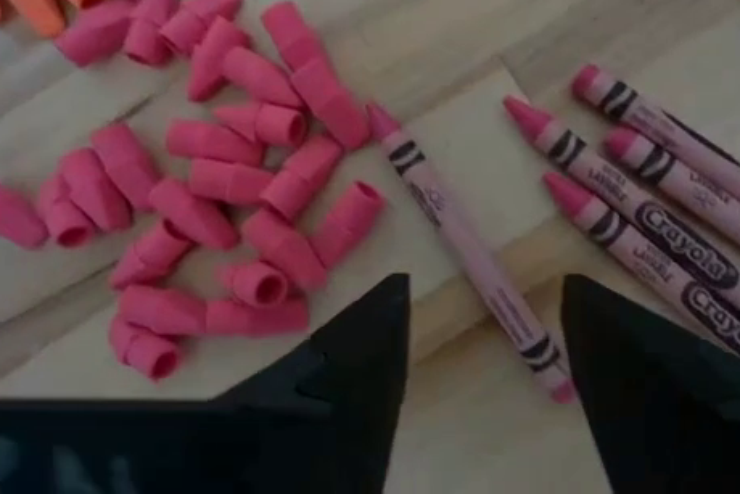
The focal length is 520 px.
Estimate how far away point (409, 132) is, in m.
0.14
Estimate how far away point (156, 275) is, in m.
0.14
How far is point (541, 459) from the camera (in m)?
0.13
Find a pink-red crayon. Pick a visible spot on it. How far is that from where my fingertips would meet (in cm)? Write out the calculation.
Where the fingertips would meet: pixel (490, 299), depth ≈ 11.0 cm
Pink-red crayon: pixel (538, 348), depth ≈ 13.2 cm
Ahead = object depth − fingertip depth = 13.2 − 11.0 = 2.2 cm
Right of the fingertips ≈ 1.4 cm
Down from the fingertips ≈ 1.6 cm
Total distance = √(ahead² + right² + down²) = √(2.2² + 1.4² + 1.6²) = 3.1 cm
